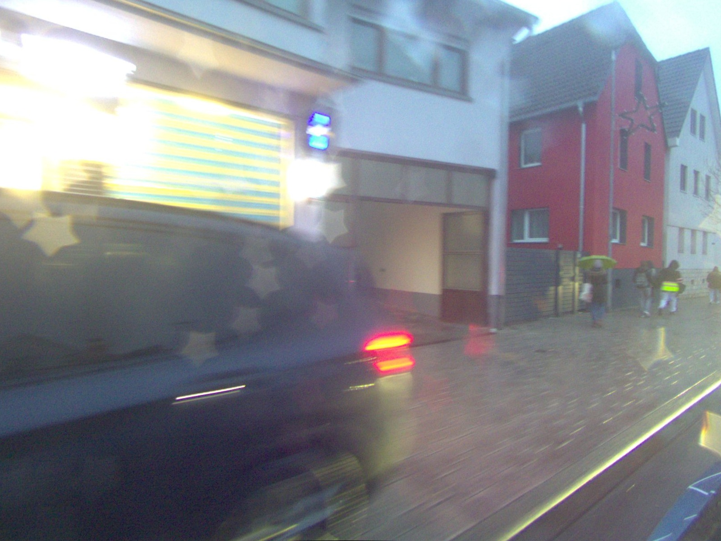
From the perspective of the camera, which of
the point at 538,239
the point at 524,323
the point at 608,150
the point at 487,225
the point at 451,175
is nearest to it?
the point at 451,175

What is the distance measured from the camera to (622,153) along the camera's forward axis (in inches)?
651

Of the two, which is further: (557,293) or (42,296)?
(557,293)

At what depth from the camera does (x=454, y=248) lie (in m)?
11.0

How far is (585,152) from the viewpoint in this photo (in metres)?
14.5

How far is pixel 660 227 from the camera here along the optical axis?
19277mm

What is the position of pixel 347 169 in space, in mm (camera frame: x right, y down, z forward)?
(-256, -1853, 8514)

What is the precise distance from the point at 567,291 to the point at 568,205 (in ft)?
9.10

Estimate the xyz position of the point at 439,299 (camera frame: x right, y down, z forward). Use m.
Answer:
(2.06, 0.74, 11.86)

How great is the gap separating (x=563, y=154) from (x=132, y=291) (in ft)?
52.8

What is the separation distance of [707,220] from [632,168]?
36.2 ft

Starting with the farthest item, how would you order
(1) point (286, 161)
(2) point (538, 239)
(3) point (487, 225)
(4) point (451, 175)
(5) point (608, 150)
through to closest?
(2) point (538, 239)
(5) point (608, 150)
(3) point (487, 225)
(4) point (451, 175)
(1) point (286, 161)

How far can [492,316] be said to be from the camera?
33.9ft

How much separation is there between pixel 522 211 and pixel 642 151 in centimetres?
507

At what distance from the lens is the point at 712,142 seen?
2402 cm

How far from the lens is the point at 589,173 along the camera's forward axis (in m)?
14.6

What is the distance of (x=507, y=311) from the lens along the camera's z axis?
36.0 feet

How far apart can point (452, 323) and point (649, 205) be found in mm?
12317

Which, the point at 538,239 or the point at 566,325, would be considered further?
the point at 538,239

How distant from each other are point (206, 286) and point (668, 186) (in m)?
23.2

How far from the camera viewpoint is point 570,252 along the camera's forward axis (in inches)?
525

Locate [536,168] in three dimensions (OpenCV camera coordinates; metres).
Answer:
(6.19, -3.47, 15.99)

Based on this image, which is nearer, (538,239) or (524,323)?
(524,323)
